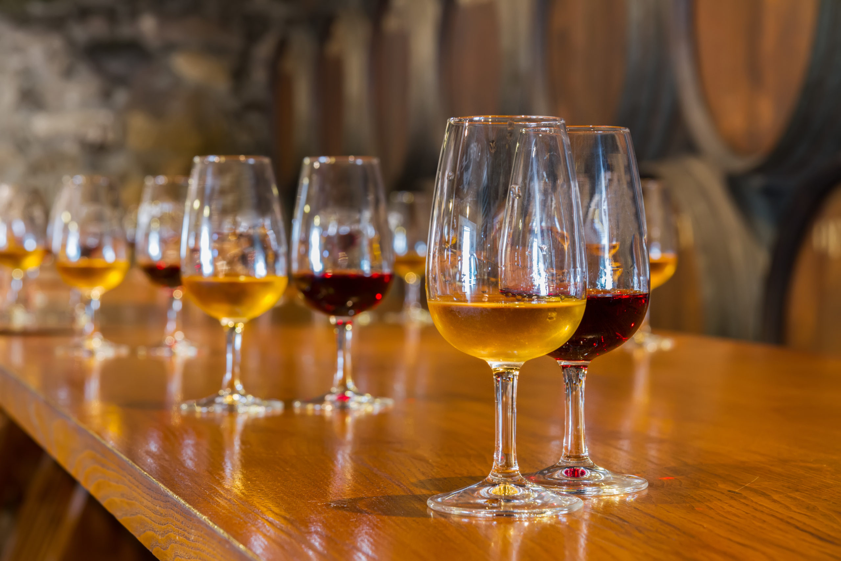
Compared with the spot at pixel 449,231, is the spot at pixel 345,214 farther from the camera?
A: No
B: Yes
Answer: B
Compared with the glass base @ 504,500, is the spot at pixel 227,186 farther from the camera?
A: Yes
B: No
Answer: A
Give the depth of the wine glass @ 504,277 relative to the camera.
A: 172mm
B: 595mm
C: 319mm
Answer: B
Checking: how far is the red wine glass @ 602,295 from my camera right now?
A: 644mm
B: 1068mm
C: 1770mm
Answer: A
